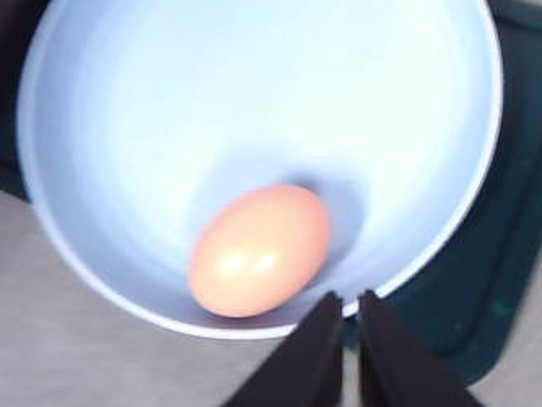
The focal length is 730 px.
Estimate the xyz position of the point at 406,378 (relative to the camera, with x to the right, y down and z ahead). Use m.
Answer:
(0.017, 0.021, 0.092)

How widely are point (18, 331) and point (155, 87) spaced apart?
0.122 meters

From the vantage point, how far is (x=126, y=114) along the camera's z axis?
1.106 feet

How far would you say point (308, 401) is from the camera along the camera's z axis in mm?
88

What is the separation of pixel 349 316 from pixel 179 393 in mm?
87

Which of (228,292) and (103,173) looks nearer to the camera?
(228,292)

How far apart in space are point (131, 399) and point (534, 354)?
16.7 cm

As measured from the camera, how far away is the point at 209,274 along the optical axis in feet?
0.915

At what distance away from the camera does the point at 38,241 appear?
13.74 inches

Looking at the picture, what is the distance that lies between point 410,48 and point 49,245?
18.4cm

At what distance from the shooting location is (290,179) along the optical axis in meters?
0.318

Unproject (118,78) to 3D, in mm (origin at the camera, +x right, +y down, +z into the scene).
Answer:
(-69, -57, 339)

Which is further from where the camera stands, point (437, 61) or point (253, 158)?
point (253, 158)

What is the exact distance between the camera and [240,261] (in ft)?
0.902

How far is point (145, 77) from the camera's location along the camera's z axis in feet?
1.111

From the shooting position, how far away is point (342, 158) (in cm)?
31.4

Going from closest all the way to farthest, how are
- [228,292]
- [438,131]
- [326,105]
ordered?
[228,292], [438,131], [326,105]

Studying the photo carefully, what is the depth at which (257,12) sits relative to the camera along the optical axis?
0.332 m

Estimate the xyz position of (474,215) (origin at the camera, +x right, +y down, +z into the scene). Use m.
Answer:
(0.084, 0.005, 0.299)

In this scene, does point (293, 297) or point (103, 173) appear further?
point (103, 173)

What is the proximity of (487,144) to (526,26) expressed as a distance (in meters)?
0.067

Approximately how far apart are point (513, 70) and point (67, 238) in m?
0.198

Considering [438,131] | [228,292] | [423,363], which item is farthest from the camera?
[438,131]
